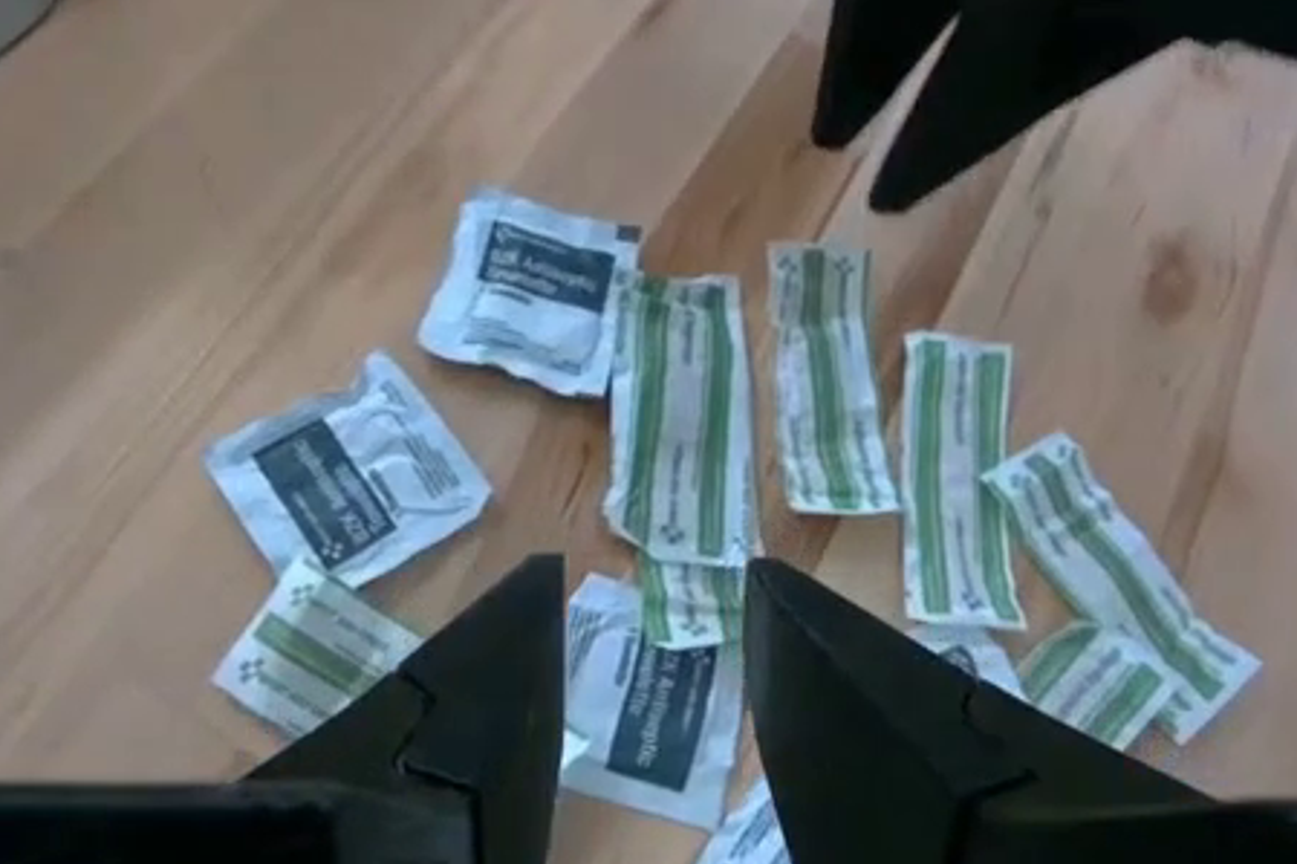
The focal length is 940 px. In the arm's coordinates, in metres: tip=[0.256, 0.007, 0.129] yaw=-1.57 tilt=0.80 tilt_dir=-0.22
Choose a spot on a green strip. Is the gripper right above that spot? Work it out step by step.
Green strip: at (333, 671)
Where the gripper would land: (504, 750)
Gap right in the picture ≈ -0.041 m
Gap up in the picture ≈ 0.016 m
Picture right, in the arm's axes = (cos(yaw), sin(yaw)) = (cos(-1.57), sin(-1.57)) = (0.001, -1.000)
Picture up, in the arm's axes = (-sin(yaw), cos(yaw)) = (1.000, 0.001)
Move = gap right × picture right + gap up × picture up = -0.041 × (0.001, -1.000) + 0.016 × (1.000, 0.001) = (0.016, 0.041) m
Goal = tip + move = (0.256, 0.007) + (0.016, 0.041) = (0.272, 0.048) m
Distance to move = √(0.016² + 0.041²) = 0.044 m
Lined up (within 0.02 m)? 0.044 ≥ 0.02, so no
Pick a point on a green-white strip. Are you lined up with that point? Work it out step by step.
Green-white strip: at (957, 374)
Where the gripper would land: (504, 750)
Gap right in the picture ≈ 0.130 m
Gap up in the picture ≈ 0.109 m
Picture right, in the arm's axes = (cos(yaw), sin(yaw)) = (cos(-1.57), sin(-1.57)) = (0.001, -1.000)
Picture up, in the arm's axes = (-sin(yaw), cos(yaw)) = (1.000, 0.001)
Move = gap right × picture right + gap up × picture up = 0.130 × (0.001, -1.000) + 0.109 × (1.000, 0.001) = (0.109, -0.130) m
Goal = tip + move = (0.256, 0.007) + (0.109, -0.130) = (0.365, -0.123) m
Distance to move = √(0.109² + (-0.130)²) = 0.170 m
Lined up (within 0.02 m)? 0.170 ≥ 0.02, so no
